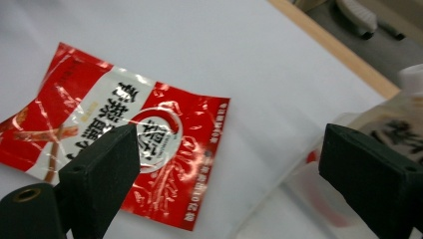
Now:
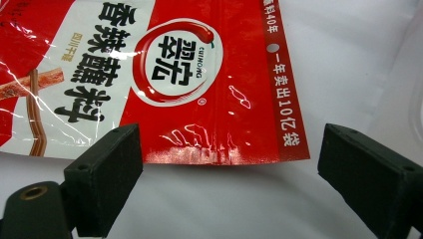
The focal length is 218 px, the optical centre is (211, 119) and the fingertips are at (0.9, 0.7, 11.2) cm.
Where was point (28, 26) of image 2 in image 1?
[66, 91]
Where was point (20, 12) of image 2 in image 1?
[65, 80]
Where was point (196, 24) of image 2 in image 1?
[171, 116]
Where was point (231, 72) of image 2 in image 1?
[178, 161]
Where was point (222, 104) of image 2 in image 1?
[164, 181]
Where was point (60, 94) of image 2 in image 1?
[72, 144]
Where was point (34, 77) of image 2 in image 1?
[60, 129]
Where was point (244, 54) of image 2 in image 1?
[190, 151]
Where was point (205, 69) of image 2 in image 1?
[164, 153]
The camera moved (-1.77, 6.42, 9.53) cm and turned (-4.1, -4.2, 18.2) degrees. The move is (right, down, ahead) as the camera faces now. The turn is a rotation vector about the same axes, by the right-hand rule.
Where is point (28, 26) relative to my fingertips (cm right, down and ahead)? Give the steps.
In image 1: (66, 91)
Lens distortion: small
With the camera's turn undone = (66, 91) rotated by (4.1, 4.2, -18.2) degrees = (83, 119)
Disparity in y = 119 - 26 = 93 px
Pixels from centre = 119 - 119 = 0 px
Depth = (focal length × move down - pixels from centre × move ahead) / disparity = (218 × 6.42 - 0 × 9.53) / 93 = (1399.56 - 0) / 93 = 1399.56 / 93 = 15.0 cm
Right of the camera = (x - centre x) × depth / focal length = (28 - 211) × 15.0 / 218 = -12.6 cm
Down from the camera = (y - centre y) × depth / focal length = (26 - 119) × 15.0 / 218 = -6.4 cm
From the fingertips = (right, down, depth) - fingertips = (-12.6, -6.4, 15.0) - (0.9, 0.7, 11.2) = (-13.5, -7.1, 3.8) cm
If I closed now, would that point be between the fingertips? no
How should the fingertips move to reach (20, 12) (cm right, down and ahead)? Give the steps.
In image 1: (65, 80)
Lens distortion: small
With the camera's turn undone = (65, 80) rotated by (4.1, 4.2, -18.2) degrees = (79, 110)
Disparity in y = 110 - 12 = 98 px
Pixels from centre = 110 - 119 = -9 px
Depth = (focal length × move down - pixels from centre × move ahead) / disparity = (218 × 6.42 - (-9) × 9.53) / 98 = (1399.56 - (-85.77)) / 98 = 1485.33 / 98 = 15.2 cm
Right of the camera = (x - centre x) × depth / focal length = (20 - 211) × 15.2 / 218 = -13.3 cm
Down from the camera = (y - centre y) × depth / focal length = (12 - 119) × 15.2 / 218 = -7.5 cm
From the fingertips = (right, down, depth) - fingertips = (-13.3, -7.5, 15.2) - (0.9, 0.7, 11.2) = (-14.2, -8.2, 4.0) cm
If I closed now, would that point be between the fingertips? no
